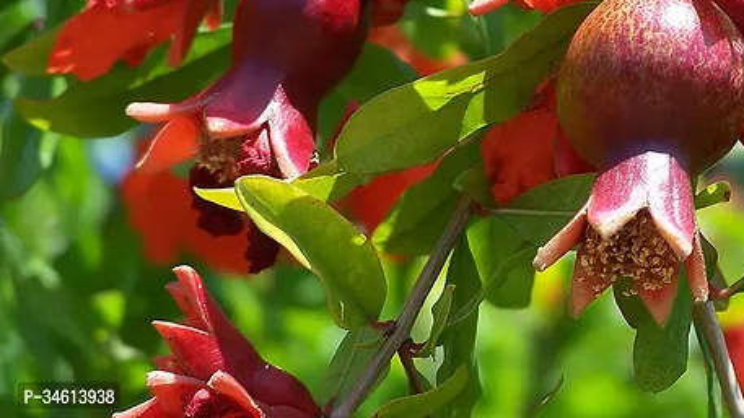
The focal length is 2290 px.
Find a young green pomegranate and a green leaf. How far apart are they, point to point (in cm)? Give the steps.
Young green pomegranate: pixel (648, 135), depth ≈ 39.4 cm
Green leaf: pixel (453, 101), depth ≈ 42.6 cm
Offset in the image plane ≈ 3.5 cm
Depth offset = 42.6 − 39.4 = 3.2 cm
Distance = √(offset in the image plane² + depth offset²) = √(3.5² + 3.2²) = 4.7 cm
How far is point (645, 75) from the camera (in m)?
0.39
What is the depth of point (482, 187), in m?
0.46
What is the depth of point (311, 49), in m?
0.46
